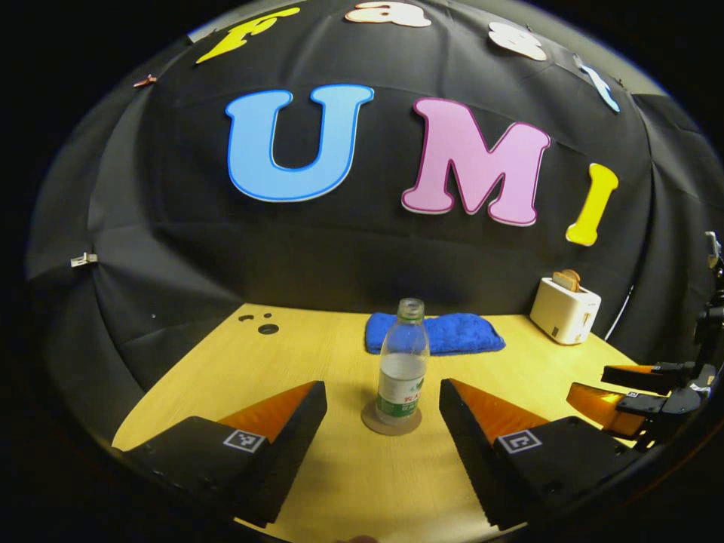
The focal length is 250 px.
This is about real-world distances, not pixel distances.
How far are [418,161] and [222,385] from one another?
64.7 cm

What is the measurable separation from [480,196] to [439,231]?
0.14m

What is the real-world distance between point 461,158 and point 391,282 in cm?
37.7

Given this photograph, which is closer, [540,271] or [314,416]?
[314,416]

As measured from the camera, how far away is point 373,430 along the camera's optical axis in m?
0.28

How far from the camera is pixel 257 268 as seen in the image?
0.60 m

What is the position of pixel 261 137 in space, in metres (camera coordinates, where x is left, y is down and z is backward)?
(0.237, -0.343, -0.435)

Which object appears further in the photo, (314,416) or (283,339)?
(283,339)

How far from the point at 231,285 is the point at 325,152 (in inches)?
18.47

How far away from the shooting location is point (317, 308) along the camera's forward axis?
0.64 meters

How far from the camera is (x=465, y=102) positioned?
38.5 cm

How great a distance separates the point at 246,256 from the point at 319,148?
35.3 cm

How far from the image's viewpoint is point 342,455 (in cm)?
23.4

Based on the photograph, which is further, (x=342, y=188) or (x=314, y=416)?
(x=342, y=188)

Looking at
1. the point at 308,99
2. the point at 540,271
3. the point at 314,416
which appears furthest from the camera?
the point at 540,271

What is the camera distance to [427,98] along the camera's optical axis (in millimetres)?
390

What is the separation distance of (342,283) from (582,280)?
2.504 feet

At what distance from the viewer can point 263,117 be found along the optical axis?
1.362 feet

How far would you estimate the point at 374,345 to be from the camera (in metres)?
0.48

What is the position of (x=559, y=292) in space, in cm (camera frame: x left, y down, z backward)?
(-53.9, 6.3, -49.5)

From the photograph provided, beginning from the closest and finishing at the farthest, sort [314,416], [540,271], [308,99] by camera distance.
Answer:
[314,416] < [308,99] < [540,271]

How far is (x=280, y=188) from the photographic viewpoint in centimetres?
48.5

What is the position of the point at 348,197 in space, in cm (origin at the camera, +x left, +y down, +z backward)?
(3.3, -18.7, -51.3)
